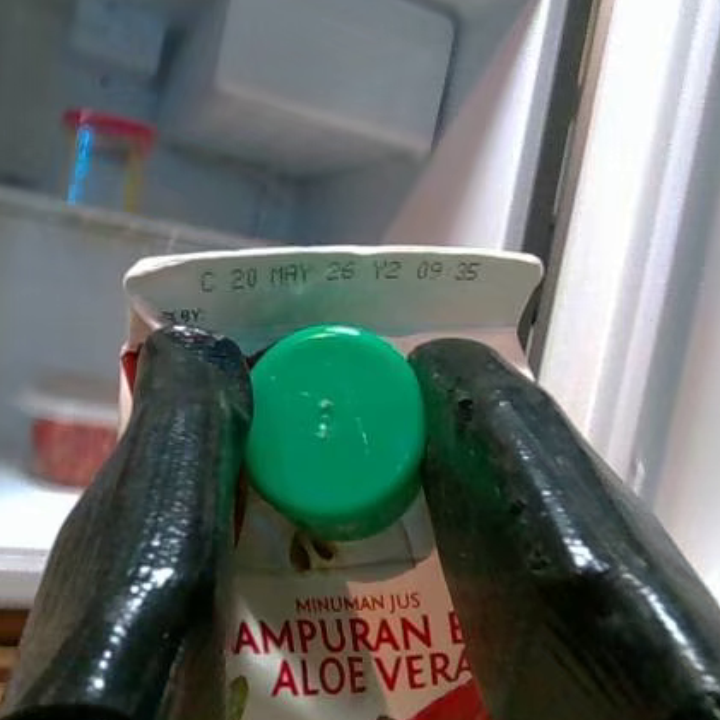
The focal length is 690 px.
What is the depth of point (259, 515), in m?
0.10
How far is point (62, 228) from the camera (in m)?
0.53
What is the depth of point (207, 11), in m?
0.53
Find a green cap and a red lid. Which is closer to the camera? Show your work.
Green cap: at (337, 436), depth ≈ 9.0 cm
Red lid: at (79, 117), depth ≈ 45.4 cm
Compare the depths: 9.0 < 45.4
Closer: green cap
